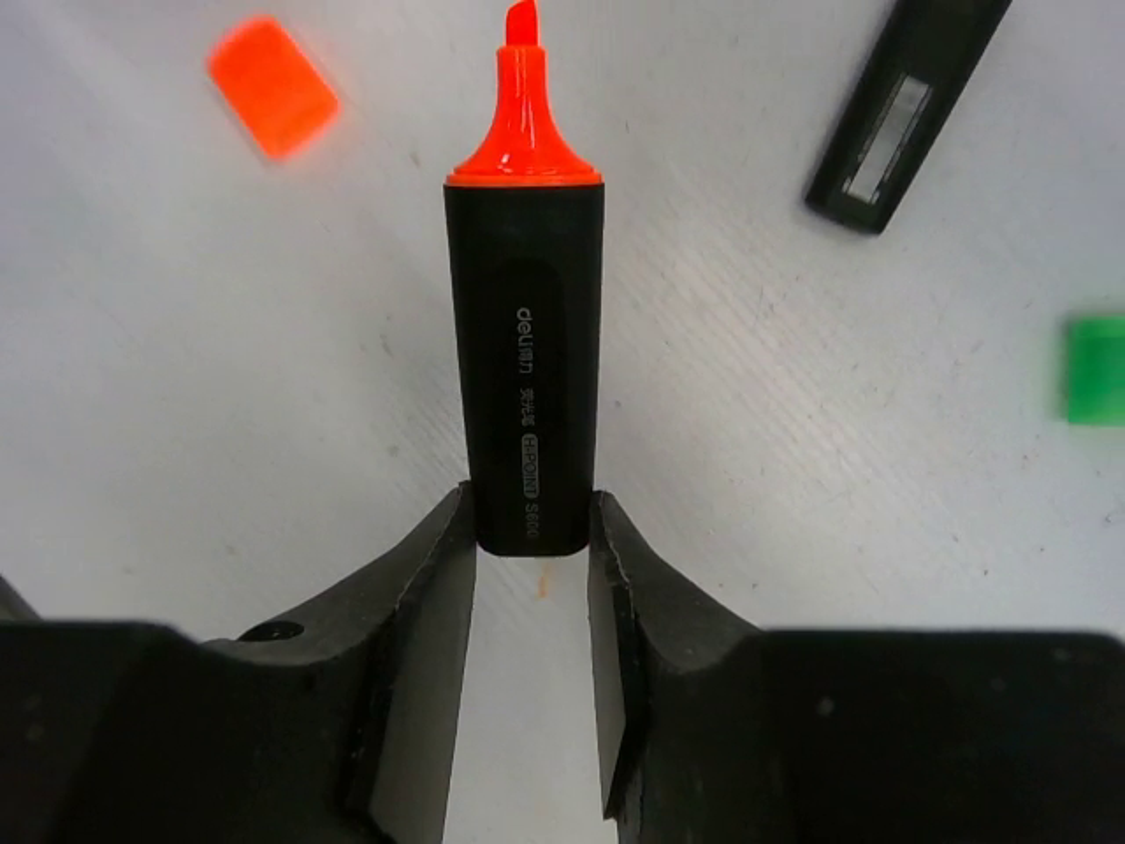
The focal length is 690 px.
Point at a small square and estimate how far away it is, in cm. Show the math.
Location: (264, 74)
Endpoints: (235, 112), (305, 58)
Span in pixels = sqrt((305 - 235)^2 + (112 - 58)^2) = 88 px
Real span: about 2.6 cm
Distance = focal length * real span / span in pixels = 690 * 2.6 / 88 = 20.4 cm
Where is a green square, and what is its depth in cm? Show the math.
Location: (1095, 341)
Endpoints: (1095, 319), (1095, 424)
Span in pixels = 424 - 319 = 105 px
Real span: about 3.0 cm
Distance = focal length * real span / span in pixels = 690 * 3.0 / 105 = 19.7 cm
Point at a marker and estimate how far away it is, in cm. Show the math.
Location: (524, 201)
Endpoints: (452, 278), (600, 278)
Span in pixels = 600 - 452 = 148 px
Real span: about 2.5 cm
Distance = focal length * real span / span in pixels = 690 * 2.5 / 148 = 11.7 cm
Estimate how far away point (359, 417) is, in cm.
21.8
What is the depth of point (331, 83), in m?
0.208
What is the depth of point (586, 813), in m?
0.227
